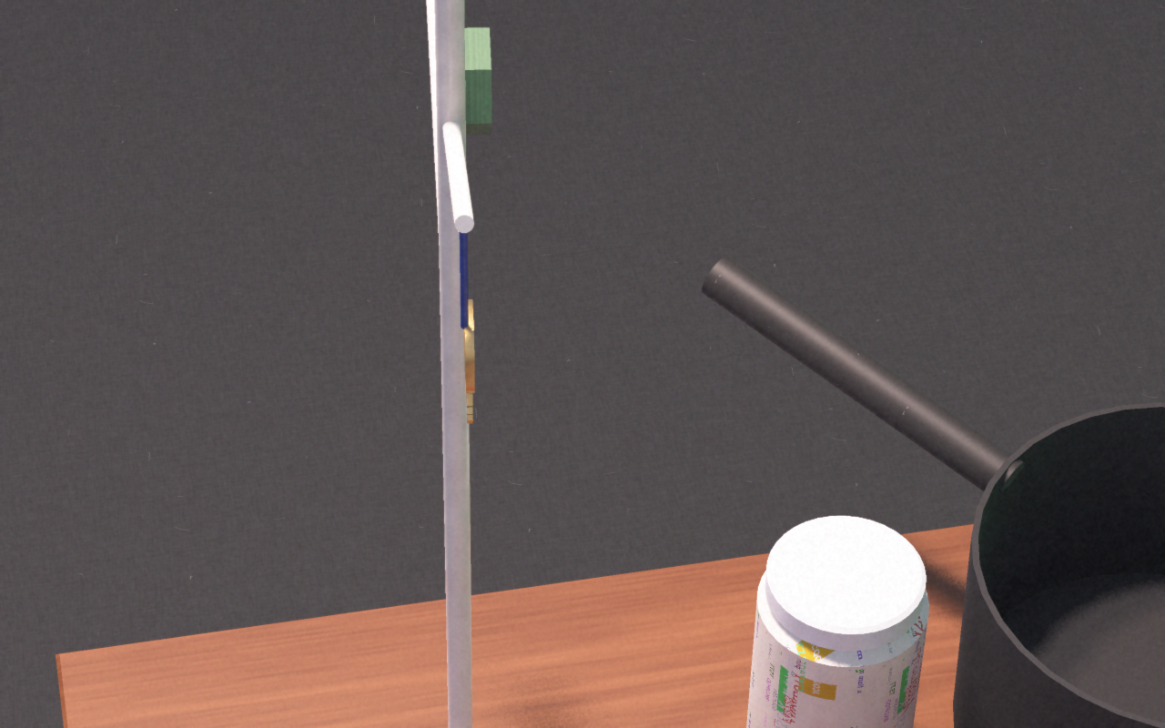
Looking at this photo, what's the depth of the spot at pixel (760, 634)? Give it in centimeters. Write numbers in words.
One hundred thirty-eight centimetres

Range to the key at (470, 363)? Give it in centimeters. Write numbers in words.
One hundred four centimetres

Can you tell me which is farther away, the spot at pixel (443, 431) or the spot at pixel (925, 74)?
The spot at pixel (925, 74)

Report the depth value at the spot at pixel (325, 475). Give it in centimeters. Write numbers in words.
Two hundred fifty-seven centimetres

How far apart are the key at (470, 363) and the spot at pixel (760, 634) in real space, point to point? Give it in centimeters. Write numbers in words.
Thirty-eight centimetres

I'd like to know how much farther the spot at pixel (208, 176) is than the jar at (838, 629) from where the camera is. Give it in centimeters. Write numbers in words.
One hundred fifty centimetres

